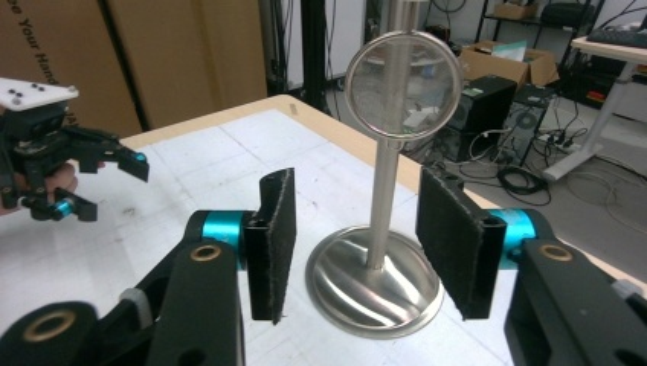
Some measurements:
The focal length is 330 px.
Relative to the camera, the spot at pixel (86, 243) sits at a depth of 40.2 cm.
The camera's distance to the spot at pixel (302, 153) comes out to 56.7 cm.
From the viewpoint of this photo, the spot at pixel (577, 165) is 155.1 cm away.
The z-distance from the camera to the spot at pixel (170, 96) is 180.5 cm.
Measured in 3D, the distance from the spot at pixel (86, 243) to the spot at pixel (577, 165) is 188.7 cm.
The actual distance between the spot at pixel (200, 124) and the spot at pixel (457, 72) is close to 59.9 cm.
